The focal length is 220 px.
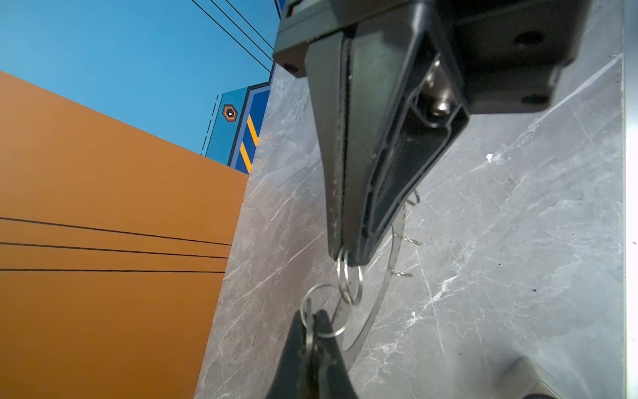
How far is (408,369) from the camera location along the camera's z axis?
13.03 inches

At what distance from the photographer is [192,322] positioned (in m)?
0.585

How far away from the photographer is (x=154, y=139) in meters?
0.497

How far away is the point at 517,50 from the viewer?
7.5 centimetres

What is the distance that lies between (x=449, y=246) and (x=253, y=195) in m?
0.497

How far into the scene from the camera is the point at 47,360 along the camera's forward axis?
15.39 inches

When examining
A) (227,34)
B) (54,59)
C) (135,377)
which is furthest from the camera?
(227,34)

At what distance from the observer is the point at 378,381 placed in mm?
350

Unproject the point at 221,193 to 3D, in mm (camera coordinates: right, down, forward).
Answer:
(-249, -4, 623)

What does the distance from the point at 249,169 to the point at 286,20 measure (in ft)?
2.030

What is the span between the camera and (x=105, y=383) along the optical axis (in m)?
0.455

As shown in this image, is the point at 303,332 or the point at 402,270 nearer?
the point at 303,332

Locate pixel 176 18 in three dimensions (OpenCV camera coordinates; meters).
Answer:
(-0.310, -0.382, 0.516)

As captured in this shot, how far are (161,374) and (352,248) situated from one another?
0.696 metres

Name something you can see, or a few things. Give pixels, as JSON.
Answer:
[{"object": "thin wire ring", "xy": [323, 311]}, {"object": "smaller double ring", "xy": [351, 280]}]

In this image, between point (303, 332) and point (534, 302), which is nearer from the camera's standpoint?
point (303, 332)

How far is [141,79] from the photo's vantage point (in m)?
0.473

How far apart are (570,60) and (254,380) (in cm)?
63.2
